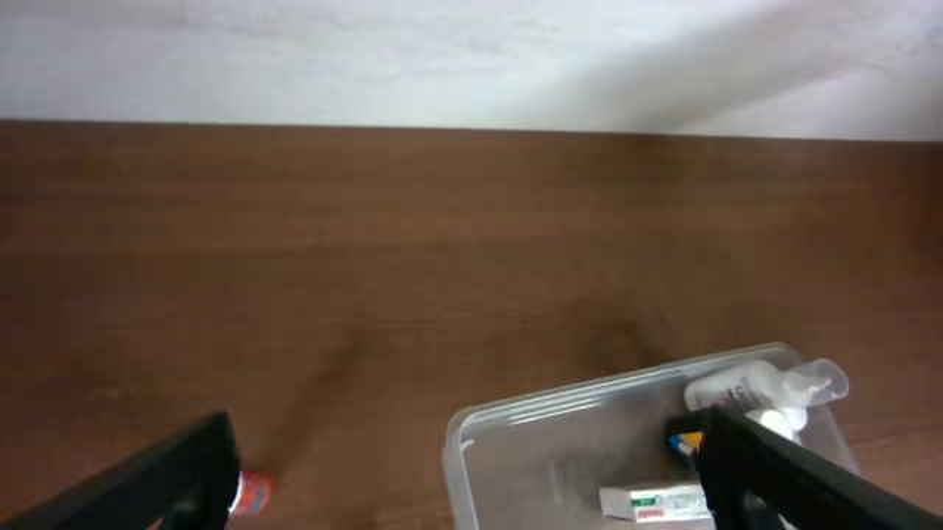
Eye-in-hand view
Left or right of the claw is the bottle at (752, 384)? The lateral correction needed for the bottle at (752, 384) is to the right.
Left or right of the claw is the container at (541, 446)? The lateral correction needed for the container at (541, 446) is to the right.
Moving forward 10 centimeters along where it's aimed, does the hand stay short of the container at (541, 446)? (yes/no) Yes.
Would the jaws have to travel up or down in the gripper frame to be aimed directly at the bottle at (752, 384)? In the end effector's frame, the vertical direction toward the bottle at (752, 384) is down.
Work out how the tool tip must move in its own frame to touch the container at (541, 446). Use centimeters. The fingertips will meet the container at (541, 446) after a gripper-frame move of 6.1 centimeters right, 26.2 centimeters down and 24.3 centimeters forward.
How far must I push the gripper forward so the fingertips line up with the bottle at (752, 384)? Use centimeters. Ignoring sideways offset, the bottle at (752, 384) is ahead of the fingertips along the tool axis by 24.1 centimeters.
